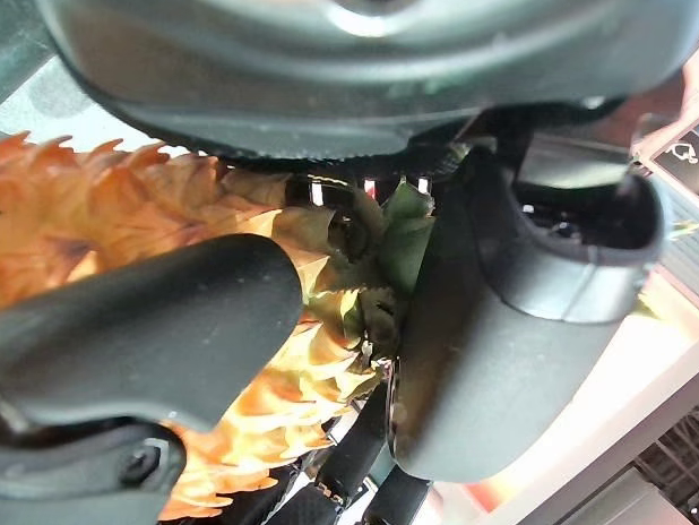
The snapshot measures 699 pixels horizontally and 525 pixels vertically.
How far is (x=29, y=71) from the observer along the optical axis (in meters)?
0.24

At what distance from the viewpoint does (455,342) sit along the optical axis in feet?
0.20

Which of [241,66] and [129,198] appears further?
[129,198]

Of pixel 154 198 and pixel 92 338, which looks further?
pixel 154 198

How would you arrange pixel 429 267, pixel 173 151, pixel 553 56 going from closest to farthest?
pixel 553 56 → pixel 429 267 → pixel 173 151

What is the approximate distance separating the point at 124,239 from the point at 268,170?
0.108ft

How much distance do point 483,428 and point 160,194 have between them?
8.4cm

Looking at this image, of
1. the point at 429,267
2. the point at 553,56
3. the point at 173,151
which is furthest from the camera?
the point at 173,151

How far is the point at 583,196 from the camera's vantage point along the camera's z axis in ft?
0.18

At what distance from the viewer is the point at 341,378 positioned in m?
0.08

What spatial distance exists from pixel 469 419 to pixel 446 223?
0.131ft

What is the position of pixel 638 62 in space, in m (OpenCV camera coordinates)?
(0.038, -0.027, 0.044)

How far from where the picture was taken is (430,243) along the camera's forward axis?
2.60 inches

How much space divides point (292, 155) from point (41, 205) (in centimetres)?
5.3

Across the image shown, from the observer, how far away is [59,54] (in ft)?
0.17

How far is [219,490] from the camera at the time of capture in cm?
8.0

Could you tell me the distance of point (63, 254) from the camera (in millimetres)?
72

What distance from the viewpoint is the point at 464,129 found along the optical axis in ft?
0.19

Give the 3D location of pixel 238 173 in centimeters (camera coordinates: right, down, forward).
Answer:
(-2.5, -2.0, 8.0)

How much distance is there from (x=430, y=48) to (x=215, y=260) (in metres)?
0.05

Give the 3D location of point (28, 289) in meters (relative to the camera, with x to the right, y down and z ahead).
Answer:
(-0.061, 0.005, 0.069)

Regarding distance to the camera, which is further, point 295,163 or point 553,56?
point 295,163

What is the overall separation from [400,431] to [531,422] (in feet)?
0.10
